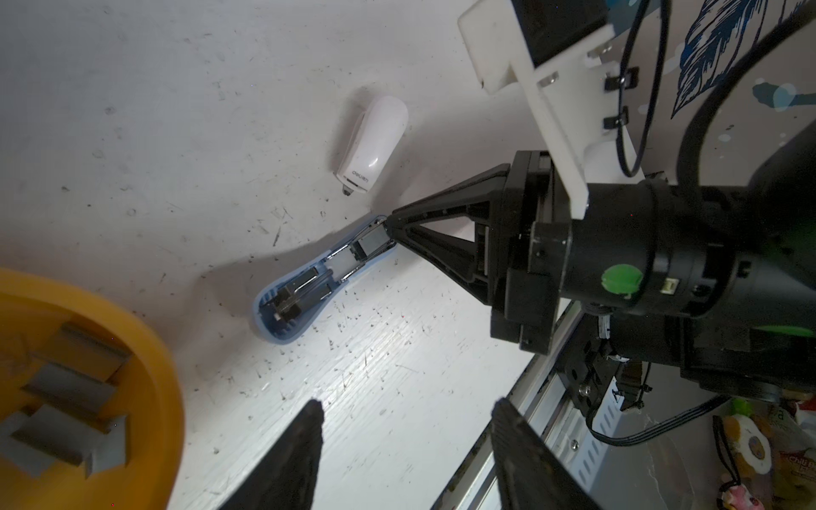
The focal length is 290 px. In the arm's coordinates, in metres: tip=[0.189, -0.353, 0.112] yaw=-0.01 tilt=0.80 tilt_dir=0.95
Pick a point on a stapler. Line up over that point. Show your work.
Stapler: pixel (304, 287)
Spot straight below the gripper: (321, 361)
Offset right in the picture ≈ -0.016 m
Offset up in the picture ≈ 0.042 m
Picture right, in the arm's axes = (cos(yaw), sin(yaw)) = (cos(-0.01), sin(-0.01)) = (1.000, -0.010)
Picture up, in the arm's axes = (-sin(yaw), cos(yaw)) = (0.010, 1.000)
Move = offset right × picture right + offset up × picture up = -0.016 × (1.000, -0.010) + 0.042 × (0.010, 1.000) = (-0.016, 0.042) m
Goal = tip + move = (0.189, -0.353) + (-0.016, 0.042) = (0.173, -0.311) m
Length of the move = √((-0.016)² + 0.042²) = 0.045 m
Lined up before the move (within 0.02 m)? 0.045 ≥ 0.02, so no
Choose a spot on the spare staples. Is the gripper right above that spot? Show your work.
Spare staples: pixel (75, 383)
Spot straight below the gripper: (321, 361)
Offset right in the picture ≈ -0.103 m
Offset up in the picture ≈ 0.004 m
Picture right, in the arm's axes = (cos(yaw), sin(yaw)) = (cos(-0.01), sin(-0.01)) = (1.000, -0.010)
Picture up, in the arm's axes = (-sin(yaw), cos(yaw)) = (0.010, 1.000)
Move = offset right × picture right + offset up × picture up = -0.103 × (1.000, -0.010) + 0.004 × (0.010, 1.000) = (-0.103, 0.005) m
Goal = tip + move = (0.189, -0.353) + (-0.103, 0.005) = (0.086, -0.348) m
Length of the move = √((-0.103)² + 0.005²) = 0.103 m
Lined up (within 0.02 m)? 0.103 ≥ 0.02, so no
